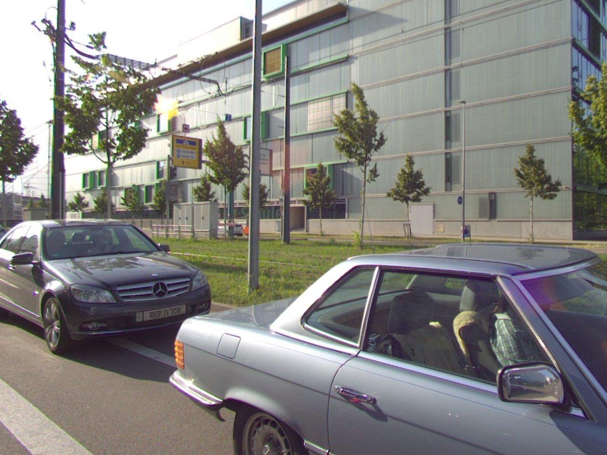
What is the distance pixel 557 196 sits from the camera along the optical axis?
29.4m

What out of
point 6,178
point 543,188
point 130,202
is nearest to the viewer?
point 6,178

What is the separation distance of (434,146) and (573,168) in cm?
1186

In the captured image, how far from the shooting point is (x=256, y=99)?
26.7 feet

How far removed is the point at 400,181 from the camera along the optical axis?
37.3 meters

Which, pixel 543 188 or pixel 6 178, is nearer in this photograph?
pixel 6 178

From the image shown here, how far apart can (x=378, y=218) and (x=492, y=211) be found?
11.7 metres

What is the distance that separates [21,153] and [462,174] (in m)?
27.0

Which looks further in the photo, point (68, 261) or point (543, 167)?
point (543, 167)

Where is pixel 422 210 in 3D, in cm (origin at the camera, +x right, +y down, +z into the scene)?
(1076, -148, 4242)

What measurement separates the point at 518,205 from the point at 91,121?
32.1 meters

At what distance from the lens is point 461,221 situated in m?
39.7

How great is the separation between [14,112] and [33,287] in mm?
17975

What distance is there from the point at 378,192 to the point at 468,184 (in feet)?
31.1

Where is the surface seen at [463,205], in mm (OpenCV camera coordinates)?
(11766, -1584, 34183)

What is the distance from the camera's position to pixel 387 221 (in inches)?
1779

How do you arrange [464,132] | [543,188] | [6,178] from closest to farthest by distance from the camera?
[6,178] < [543,188] < [464,132]

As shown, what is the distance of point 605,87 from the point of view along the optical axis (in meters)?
12.2

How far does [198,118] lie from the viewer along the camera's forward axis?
6940 cm

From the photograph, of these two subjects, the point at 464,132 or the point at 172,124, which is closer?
the point at 464,132

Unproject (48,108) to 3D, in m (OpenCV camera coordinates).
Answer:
(-8.39, -3.86, 16.45)

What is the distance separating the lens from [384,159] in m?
45.5

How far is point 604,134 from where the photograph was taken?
1272 cm
